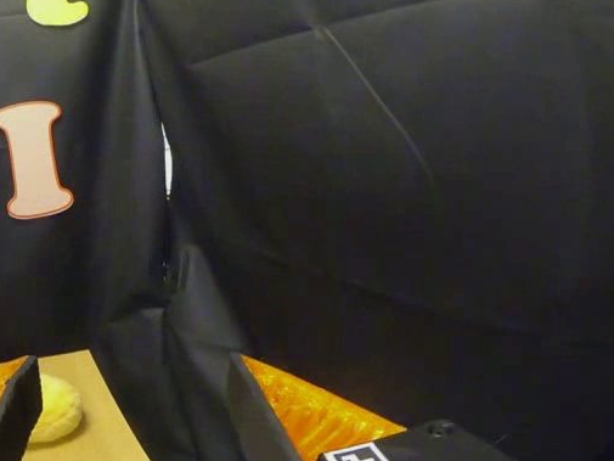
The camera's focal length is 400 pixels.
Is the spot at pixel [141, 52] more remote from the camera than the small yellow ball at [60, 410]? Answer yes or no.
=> Yes.
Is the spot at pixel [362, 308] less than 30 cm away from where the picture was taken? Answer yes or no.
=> No.
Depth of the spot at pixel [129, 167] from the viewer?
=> 95.9 cm.
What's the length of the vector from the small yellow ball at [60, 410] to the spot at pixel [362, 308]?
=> 53.9 cm.
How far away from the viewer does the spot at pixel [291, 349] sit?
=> 79.5 cm.
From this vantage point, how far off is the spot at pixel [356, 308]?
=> 61.5 cm.
